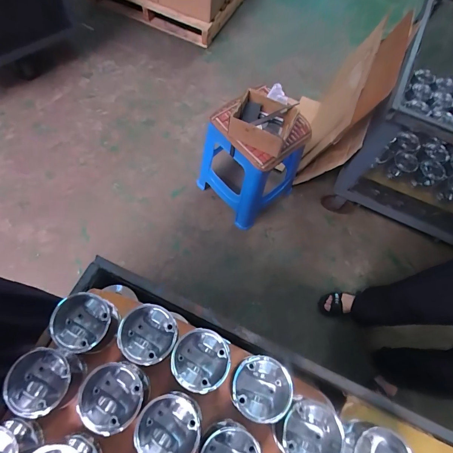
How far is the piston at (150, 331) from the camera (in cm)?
51.3
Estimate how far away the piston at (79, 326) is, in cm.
52.2
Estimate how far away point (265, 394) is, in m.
0.456
